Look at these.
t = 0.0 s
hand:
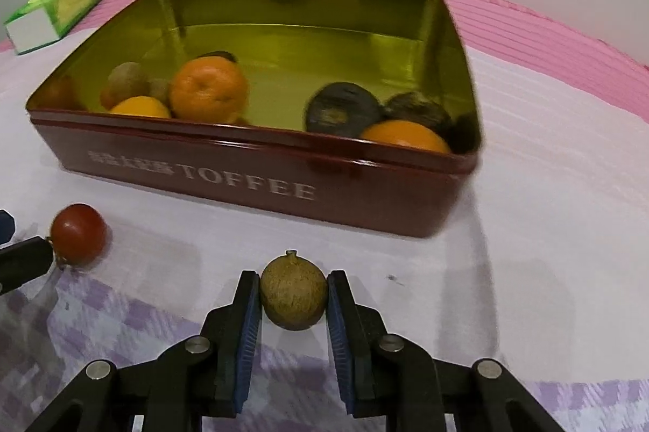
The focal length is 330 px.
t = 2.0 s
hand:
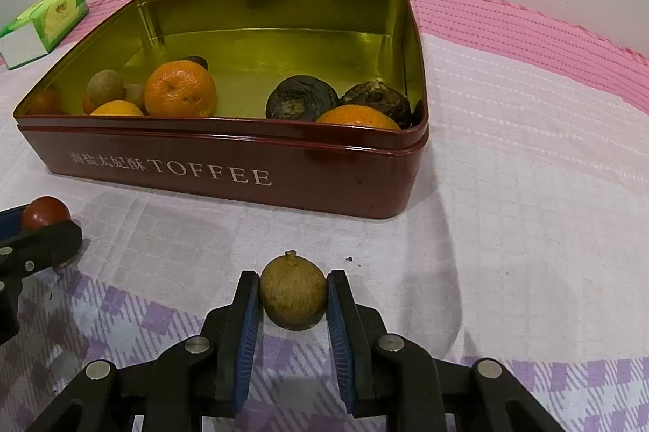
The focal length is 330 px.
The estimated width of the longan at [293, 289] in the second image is 2.8 cm.
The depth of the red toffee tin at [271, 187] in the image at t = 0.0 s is 13.3 cm.
